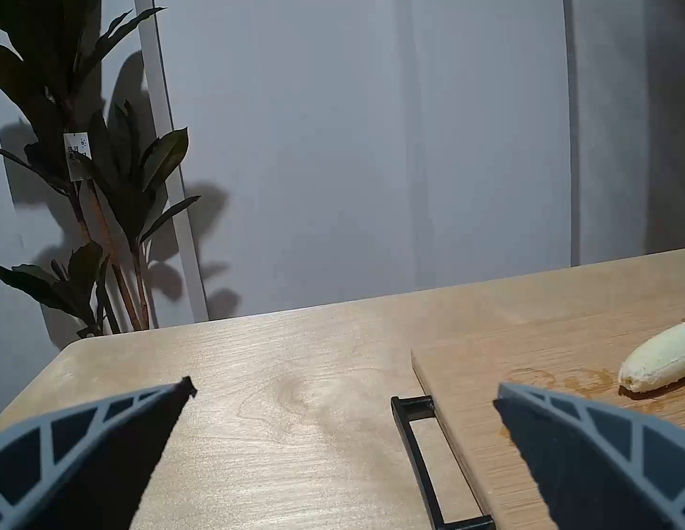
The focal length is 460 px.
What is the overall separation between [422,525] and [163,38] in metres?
1.63

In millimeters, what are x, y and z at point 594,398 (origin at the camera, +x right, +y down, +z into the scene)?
(155, 82, 270)

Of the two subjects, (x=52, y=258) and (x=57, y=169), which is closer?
(x=57, y=169)

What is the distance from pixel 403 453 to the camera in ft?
0.90

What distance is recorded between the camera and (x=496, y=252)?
154.1 cm

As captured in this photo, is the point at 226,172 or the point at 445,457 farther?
the point at 226,172

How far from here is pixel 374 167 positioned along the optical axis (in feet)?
5.26

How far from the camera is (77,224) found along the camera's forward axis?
4.533ft

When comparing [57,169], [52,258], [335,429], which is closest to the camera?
[335,429]

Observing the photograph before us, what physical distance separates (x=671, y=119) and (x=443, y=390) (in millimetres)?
1952

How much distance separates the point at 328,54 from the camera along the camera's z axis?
149.7 centimetres

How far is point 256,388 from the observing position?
0.37m

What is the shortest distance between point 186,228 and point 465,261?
944 millimetres

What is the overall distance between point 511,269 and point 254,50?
113.6 cm

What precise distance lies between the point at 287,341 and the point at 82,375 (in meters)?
0.20

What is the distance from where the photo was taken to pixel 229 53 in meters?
1.47

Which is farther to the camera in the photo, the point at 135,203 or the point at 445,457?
the point at 135,203

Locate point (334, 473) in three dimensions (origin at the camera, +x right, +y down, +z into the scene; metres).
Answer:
(-0.005, 0.122, 0.264)

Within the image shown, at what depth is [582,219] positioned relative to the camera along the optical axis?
68.19 inches

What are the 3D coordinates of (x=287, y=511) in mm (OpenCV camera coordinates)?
(-30, 132, 239)

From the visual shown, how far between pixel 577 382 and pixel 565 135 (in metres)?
1.39

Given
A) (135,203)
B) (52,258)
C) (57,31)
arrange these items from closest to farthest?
(57,31) < (135,203) < (52,258)

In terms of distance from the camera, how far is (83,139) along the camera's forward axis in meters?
1.18
